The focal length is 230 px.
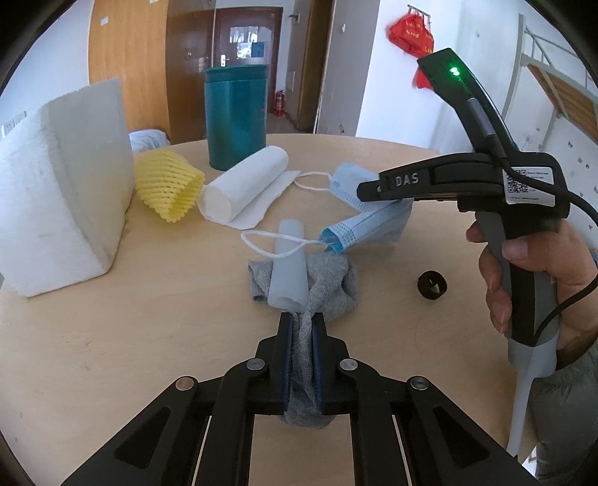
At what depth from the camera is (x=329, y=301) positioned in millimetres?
143

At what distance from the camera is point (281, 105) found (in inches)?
119.93

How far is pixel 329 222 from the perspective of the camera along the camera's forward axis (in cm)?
22.3

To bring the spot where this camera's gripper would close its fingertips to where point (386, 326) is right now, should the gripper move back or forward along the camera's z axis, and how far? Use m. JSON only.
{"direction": "forward", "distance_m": 0.021}

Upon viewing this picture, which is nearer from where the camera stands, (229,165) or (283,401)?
(283,401)

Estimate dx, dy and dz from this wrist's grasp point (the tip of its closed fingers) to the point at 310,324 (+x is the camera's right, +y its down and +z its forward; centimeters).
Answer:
(0.6, -0.1, -1.2)

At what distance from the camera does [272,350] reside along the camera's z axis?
0.295 feet

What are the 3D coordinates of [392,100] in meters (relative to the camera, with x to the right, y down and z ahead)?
(0.635, -1.101, 1.217)

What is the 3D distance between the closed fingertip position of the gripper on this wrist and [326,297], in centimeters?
2.3

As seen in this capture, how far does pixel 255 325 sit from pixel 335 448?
0.308ft

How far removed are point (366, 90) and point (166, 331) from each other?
1616 millimetres

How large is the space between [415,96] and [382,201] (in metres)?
1.696

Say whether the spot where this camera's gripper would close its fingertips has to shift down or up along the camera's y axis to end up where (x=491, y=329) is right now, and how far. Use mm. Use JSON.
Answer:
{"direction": "down", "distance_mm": 29}

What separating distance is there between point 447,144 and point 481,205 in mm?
2149

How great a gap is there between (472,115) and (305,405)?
0.169 meters

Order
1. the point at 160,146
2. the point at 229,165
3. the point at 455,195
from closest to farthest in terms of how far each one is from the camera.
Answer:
the point at 455,195, the point at 229,165, the point at 160,146

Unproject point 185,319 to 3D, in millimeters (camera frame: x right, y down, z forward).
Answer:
(-79, 41, 141)

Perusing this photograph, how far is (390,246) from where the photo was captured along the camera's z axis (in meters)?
0.209

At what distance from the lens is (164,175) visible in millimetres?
182

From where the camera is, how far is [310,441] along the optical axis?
98mm

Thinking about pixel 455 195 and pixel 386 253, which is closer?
pixel 455 195

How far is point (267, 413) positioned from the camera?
0.209 ft

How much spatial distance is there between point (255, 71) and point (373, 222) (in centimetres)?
21.9

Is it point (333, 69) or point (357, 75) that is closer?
point (357, 75)

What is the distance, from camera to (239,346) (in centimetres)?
13.4

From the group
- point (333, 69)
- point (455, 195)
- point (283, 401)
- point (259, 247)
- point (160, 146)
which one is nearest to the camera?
point (283, 401)

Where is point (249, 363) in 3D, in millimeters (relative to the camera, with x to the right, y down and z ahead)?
(-19, 38, 78)
